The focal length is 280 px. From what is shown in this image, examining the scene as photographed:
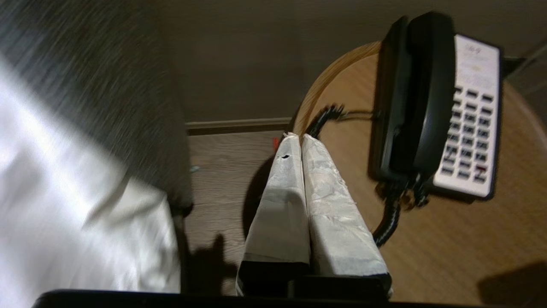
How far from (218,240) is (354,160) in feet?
2.083

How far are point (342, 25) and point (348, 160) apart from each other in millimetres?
298

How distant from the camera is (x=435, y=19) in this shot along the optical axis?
0.327m

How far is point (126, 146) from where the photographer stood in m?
0.222

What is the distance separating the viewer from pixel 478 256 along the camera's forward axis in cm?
34.4

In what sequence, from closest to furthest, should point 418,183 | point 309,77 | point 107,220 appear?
point 107,220 → point 418,183 → point 309,77

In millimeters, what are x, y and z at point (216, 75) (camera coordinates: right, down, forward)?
(-128, -181, 611)

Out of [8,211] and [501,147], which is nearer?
[8,211]

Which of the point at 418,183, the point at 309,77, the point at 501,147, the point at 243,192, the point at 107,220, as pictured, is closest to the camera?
the point at 107,220

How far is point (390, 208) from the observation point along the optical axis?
0.333m

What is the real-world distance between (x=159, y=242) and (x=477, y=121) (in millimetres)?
396

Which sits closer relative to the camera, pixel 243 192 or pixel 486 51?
pixel 486 51

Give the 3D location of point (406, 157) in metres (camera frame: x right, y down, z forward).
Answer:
(0.149, 0.001, 0.312)

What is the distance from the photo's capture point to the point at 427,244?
337 mm

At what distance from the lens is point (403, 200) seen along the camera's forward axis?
34.5cm

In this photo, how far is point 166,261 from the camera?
0.271 meters

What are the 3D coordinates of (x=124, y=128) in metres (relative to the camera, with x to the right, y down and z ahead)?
(-0.118, -0.023, 0.219)

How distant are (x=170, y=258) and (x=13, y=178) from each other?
145 millimetres

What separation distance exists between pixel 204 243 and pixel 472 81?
777 mm

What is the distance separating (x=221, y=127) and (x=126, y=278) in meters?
0.671

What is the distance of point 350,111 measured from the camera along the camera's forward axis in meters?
0.365

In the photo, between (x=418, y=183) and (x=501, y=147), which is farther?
(x=501, y=147)

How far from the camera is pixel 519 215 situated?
1.214 feet
